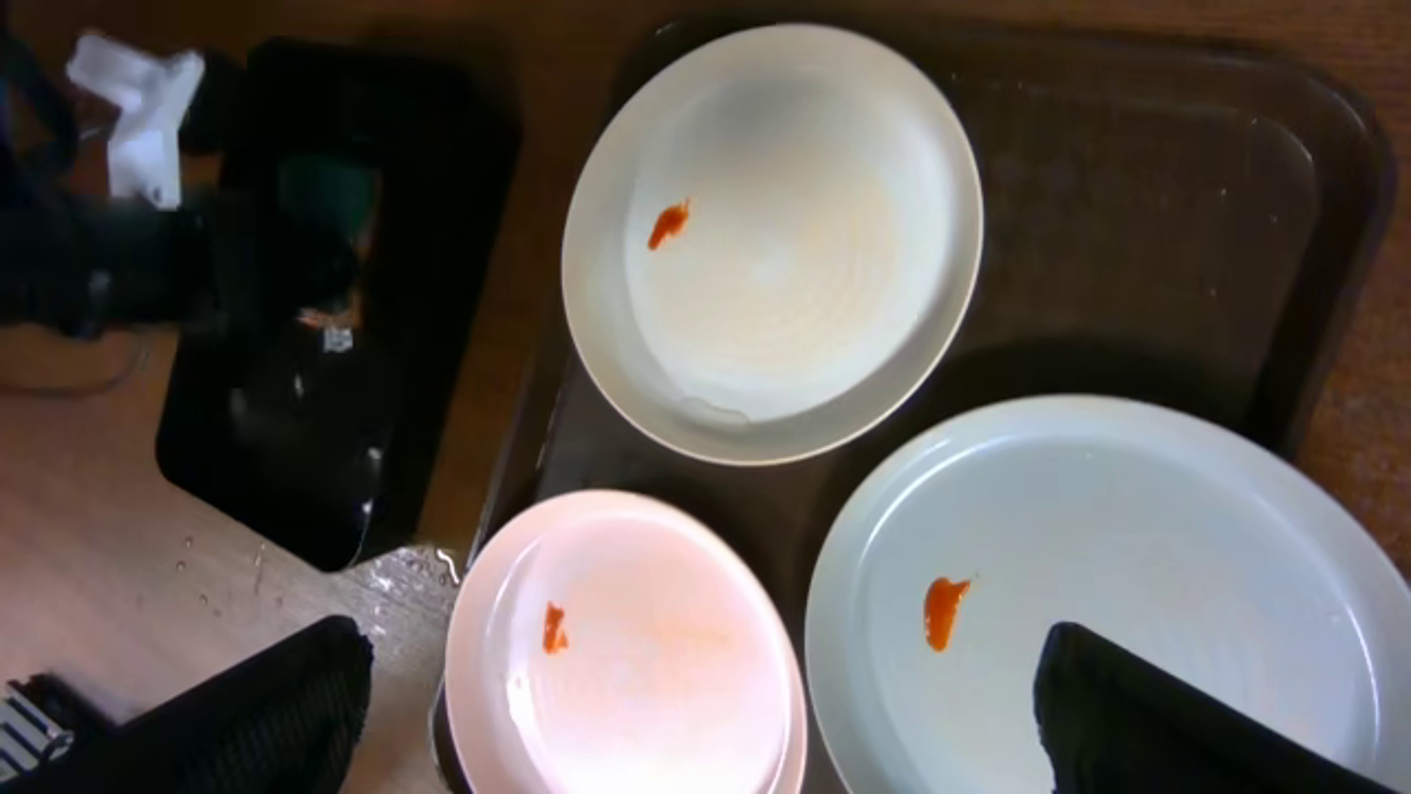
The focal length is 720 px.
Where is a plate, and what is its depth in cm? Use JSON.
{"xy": [772, 234], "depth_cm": 32.9}
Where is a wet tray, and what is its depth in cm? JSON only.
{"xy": [1187, 173], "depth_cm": 26.8}
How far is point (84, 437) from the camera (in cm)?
54.3
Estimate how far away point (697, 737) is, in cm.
32.3
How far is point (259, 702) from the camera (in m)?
0.073
